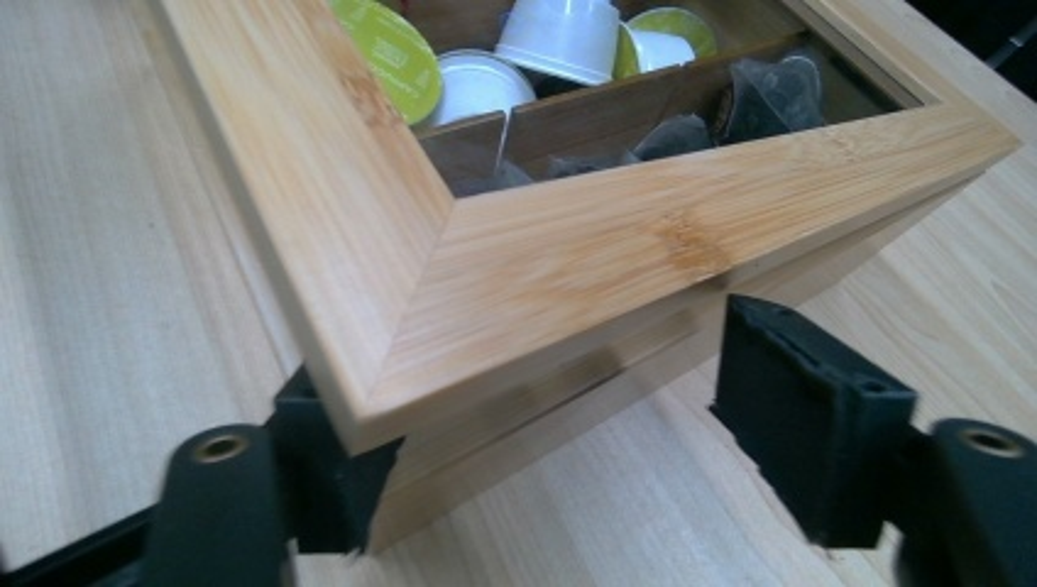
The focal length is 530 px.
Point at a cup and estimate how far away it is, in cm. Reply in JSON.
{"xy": [558, 33], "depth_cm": 18.5}
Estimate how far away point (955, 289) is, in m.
0.257
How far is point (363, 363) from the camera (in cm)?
6.1
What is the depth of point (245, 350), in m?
0.176
